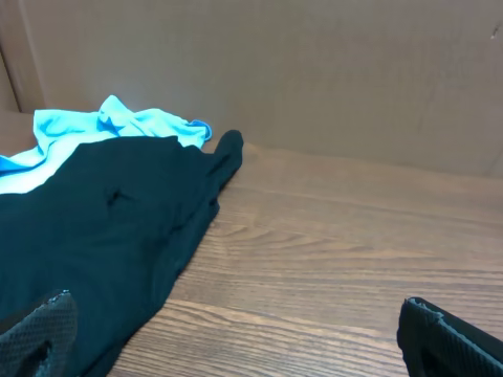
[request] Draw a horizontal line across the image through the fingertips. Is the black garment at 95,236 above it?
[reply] yes
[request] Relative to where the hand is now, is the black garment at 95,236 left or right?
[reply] left
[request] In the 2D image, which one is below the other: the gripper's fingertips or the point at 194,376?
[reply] the point at 194,376
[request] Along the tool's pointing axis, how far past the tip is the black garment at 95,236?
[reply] about 19.2 centimetres
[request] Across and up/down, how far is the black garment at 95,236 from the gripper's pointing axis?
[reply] left 13.3 centimetres, down 10.5 centimetres
